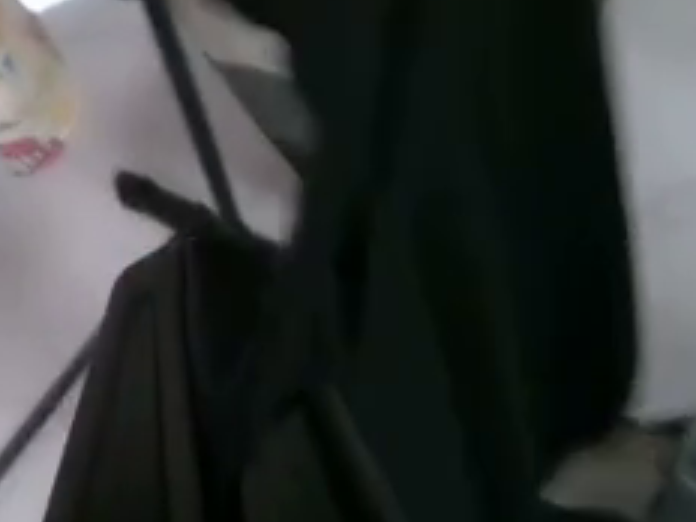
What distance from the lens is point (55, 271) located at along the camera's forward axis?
1.209 m

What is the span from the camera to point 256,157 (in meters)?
1.263

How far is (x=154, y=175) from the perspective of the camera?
1274 mm

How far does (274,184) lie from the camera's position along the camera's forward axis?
48.87 inches

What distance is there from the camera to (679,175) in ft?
3.950

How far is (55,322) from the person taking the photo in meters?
1.168

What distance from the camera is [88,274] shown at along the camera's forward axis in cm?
120.1

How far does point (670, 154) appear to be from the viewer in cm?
122.3
